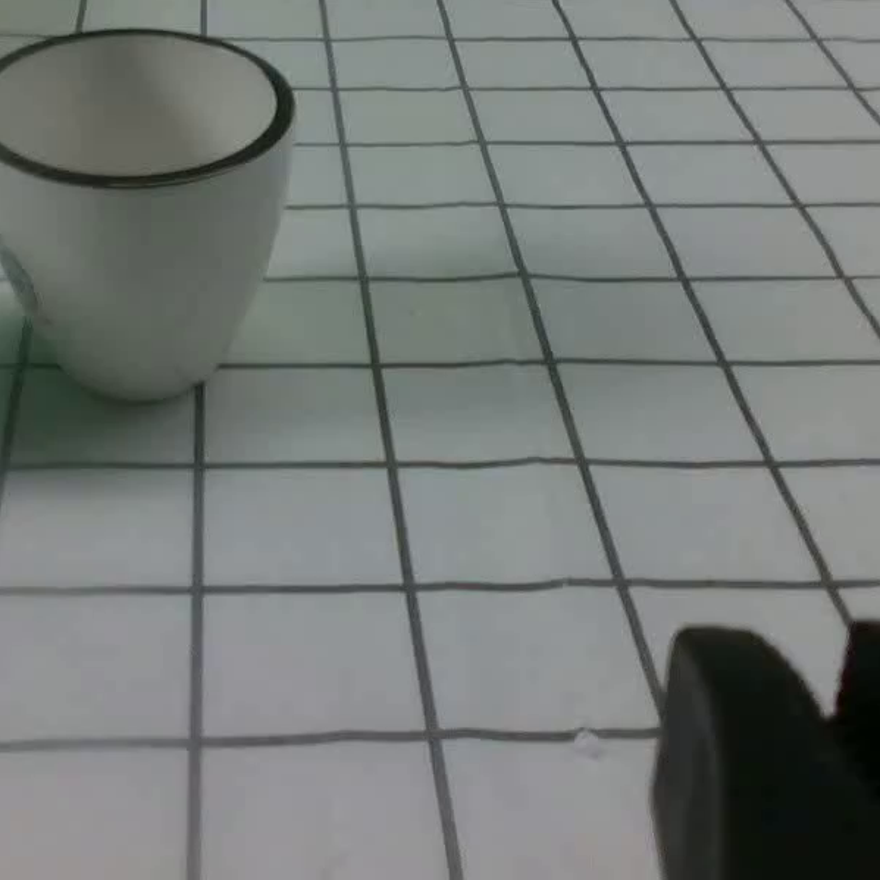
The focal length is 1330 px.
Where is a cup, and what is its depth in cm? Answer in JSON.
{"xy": [125, 121], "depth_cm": 34.5}
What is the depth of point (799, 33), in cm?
53.1
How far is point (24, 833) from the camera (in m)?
0.250
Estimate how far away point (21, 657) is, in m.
0.282
